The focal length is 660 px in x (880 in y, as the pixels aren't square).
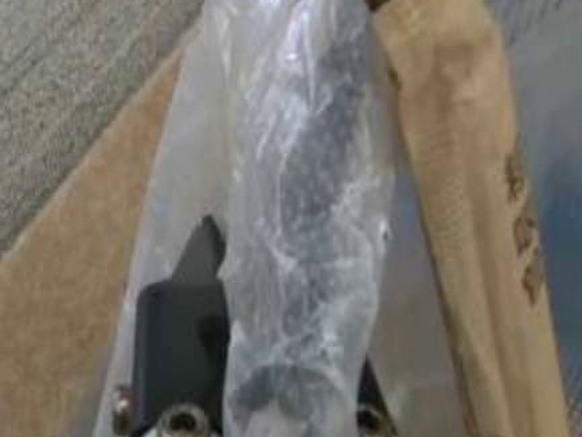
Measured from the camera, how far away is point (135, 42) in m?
0.632

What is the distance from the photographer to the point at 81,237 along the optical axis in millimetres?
484

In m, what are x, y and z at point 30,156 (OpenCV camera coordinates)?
(-0.217, -0.040, 0.520)

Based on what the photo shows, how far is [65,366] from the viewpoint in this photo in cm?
42.0

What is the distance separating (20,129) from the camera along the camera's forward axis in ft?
1.748

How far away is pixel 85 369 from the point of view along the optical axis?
422mm

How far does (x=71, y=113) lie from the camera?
55.9 centimetres

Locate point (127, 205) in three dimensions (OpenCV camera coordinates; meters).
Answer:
(-0.131, -0.009, 0.512)

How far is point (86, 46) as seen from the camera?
0.612 meters

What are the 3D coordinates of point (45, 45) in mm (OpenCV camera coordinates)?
(-235, -126, 602)

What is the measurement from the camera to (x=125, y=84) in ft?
1.948

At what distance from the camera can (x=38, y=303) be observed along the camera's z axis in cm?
44.3
